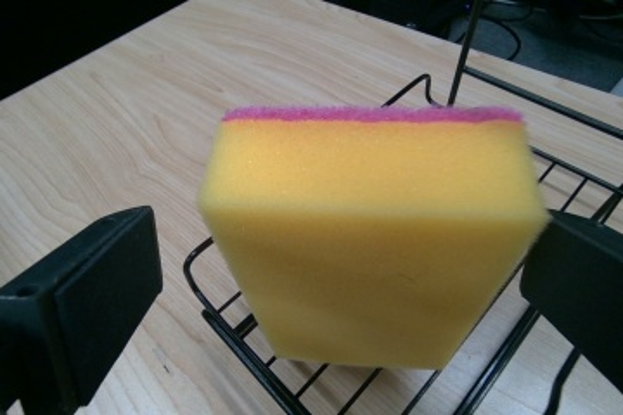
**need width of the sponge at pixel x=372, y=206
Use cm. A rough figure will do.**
approximately 7 centimeters

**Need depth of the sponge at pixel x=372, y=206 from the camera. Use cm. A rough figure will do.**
approximately 7 centimeters

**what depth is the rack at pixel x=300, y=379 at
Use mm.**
approximately 189 millimeters

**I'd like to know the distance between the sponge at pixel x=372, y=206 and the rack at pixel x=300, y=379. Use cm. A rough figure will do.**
approximately 15 centimeters

